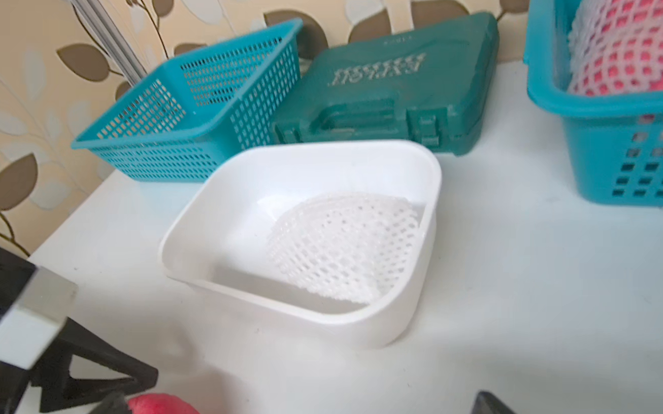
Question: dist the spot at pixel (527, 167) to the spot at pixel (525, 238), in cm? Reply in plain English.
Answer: Approximately 7.4 centimetres.

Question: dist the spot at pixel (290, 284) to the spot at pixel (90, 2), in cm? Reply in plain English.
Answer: Approximately 72.2 centimetres.

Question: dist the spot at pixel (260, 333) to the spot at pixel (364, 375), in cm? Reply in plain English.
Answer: Approximately 9.9 centimetres.

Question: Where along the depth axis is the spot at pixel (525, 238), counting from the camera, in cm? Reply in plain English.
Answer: It's about 27.6 centimetres away.

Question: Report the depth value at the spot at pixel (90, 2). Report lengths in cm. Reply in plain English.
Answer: Approximately 65.1 centimetres.

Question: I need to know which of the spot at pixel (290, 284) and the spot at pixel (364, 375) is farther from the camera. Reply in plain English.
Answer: The spot at pixel (290, 284) lies farther out.

